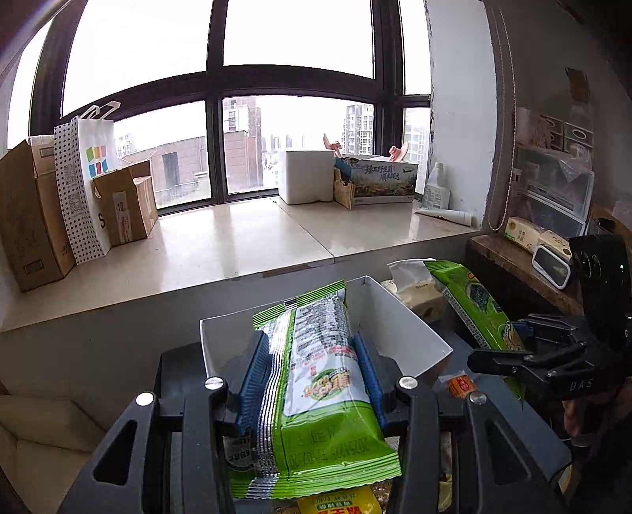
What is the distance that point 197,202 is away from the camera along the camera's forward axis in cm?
80.6

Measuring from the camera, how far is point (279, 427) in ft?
0.23

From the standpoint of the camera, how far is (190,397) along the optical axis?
0.220 ft

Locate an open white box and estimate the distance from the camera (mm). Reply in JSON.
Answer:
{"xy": [395, 316], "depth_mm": 368}

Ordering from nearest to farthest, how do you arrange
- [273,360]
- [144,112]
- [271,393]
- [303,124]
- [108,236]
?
[271,393]
[273,360]
[108,236]
[144,112]
[303,124]

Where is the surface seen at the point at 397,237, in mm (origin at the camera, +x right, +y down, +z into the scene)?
(204, -86, 550)

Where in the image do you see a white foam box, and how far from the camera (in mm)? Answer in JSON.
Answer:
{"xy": [306, 176], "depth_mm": 735}

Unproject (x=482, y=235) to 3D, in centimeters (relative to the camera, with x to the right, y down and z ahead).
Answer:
(56.2, -12.8, 64.7)

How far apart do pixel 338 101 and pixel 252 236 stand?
2.416ft

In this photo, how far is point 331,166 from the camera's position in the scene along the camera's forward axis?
0.74m

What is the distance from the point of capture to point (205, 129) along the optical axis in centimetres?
70.0

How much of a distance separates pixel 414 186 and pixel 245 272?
2.462 feet

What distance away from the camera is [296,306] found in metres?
0.16

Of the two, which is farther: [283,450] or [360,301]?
[360,301]

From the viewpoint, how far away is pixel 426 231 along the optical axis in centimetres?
59.6

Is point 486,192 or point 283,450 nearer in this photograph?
point 283,450

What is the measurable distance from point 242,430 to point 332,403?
3.2cm

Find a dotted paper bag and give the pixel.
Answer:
[79,190]

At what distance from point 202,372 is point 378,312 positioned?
328 millimetres

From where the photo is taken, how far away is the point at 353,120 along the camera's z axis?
898mm

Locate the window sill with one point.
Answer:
[237,237]

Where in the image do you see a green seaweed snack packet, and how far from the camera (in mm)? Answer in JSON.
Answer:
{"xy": [324, 395], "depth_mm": 78}
